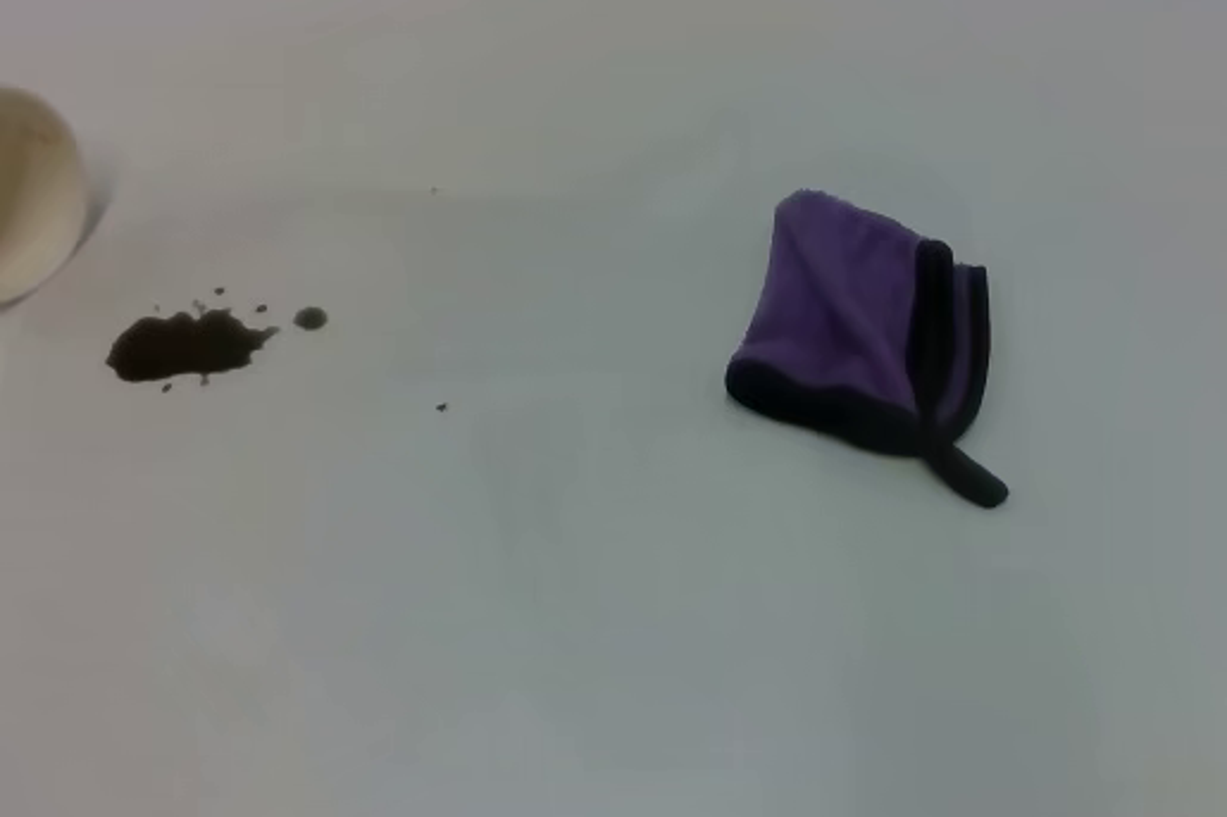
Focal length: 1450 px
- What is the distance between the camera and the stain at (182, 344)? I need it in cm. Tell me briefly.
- About 61.3cm.
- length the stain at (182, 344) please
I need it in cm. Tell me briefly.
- Best guess, 6.6cm.
